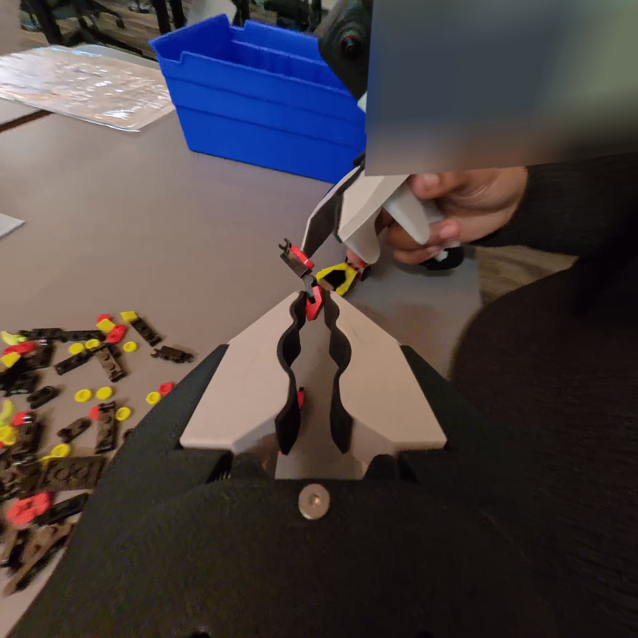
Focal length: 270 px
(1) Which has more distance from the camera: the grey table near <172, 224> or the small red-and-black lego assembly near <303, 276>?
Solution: the grey table
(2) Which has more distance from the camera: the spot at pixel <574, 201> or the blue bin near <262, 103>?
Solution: the blue bin near <262, 103>
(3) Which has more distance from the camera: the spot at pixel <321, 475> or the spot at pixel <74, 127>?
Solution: the spot at pixel <74, 127>
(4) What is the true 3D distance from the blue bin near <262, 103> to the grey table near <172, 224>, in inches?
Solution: 6.6 inches
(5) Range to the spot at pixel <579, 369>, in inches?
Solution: 6.5 inches
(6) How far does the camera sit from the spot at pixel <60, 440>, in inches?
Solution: 6.2 inches
